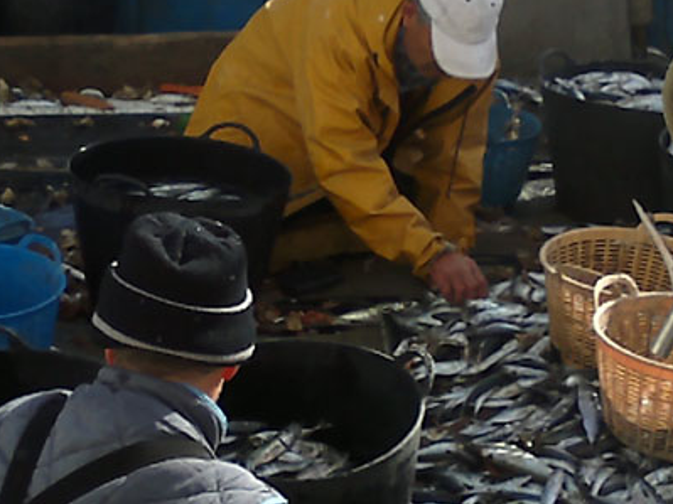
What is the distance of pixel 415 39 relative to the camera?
231 inches

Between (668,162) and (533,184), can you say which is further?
(533,184)

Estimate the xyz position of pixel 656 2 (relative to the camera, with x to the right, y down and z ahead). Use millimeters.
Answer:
(1921, -1490, 9319)

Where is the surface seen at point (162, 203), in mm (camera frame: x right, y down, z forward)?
(-616, -172, 5436)

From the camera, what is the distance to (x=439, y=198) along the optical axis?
21.3ft

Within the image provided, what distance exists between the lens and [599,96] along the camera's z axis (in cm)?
698

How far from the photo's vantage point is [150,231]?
9.31 ft

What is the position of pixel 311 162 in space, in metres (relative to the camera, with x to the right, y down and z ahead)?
(-0.10, -0.37, 6.34)

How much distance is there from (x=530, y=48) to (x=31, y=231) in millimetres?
3634

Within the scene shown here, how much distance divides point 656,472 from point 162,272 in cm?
259

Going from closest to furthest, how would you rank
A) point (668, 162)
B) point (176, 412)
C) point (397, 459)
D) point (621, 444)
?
point (176, 412) → point (397, 459) → point (621, 444) → point (668, 162)

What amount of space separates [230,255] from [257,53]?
12.3 feet

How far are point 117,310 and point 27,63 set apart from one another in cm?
608

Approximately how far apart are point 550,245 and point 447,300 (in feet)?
1.75

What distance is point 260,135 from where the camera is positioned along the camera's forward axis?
6422mm

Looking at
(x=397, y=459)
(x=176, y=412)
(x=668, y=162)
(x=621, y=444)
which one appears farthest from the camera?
(x=668, y=162)

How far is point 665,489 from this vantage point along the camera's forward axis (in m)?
4.74

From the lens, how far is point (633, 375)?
15.8 feet

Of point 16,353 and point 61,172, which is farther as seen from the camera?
point 61,172

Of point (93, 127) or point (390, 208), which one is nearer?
point (390, 208)

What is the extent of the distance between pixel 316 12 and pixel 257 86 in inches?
19.6

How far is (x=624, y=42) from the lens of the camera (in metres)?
8.68

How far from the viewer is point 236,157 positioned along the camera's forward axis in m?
6.10
